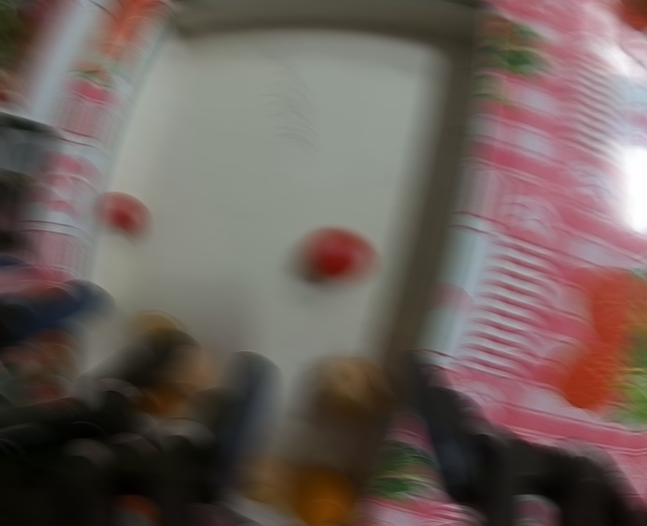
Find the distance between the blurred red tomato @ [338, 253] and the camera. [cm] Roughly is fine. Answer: Roughly 15 cm.
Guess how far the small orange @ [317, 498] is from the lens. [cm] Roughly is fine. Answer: 14 cm, roughly.
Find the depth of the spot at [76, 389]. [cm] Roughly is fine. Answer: I'd say 19 cm.
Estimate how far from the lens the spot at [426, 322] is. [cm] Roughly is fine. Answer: 16 cm.
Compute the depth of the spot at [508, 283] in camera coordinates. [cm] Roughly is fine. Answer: The camera is 15 cm from the spot at [508, 283].
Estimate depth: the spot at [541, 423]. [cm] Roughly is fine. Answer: About 14 cm.
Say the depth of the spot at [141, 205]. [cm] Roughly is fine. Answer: Somewhere near 21 cm.
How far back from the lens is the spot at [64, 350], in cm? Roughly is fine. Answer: The depth is 22 cm.
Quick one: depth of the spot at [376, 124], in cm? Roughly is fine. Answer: Close to 16 cm.
